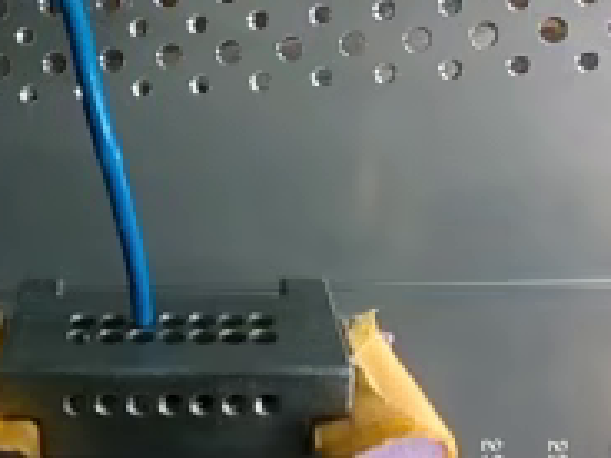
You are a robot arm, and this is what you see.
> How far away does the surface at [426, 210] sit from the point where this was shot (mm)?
334 mm
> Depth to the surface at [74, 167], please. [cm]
33.7 cm
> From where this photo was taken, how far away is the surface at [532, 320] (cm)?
33.7 cm
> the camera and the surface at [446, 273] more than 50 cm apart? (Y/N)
N
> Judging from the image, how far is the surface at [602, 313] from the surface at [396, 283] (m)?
0.064 m
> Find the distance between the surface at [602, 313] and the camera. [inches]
13.2 in
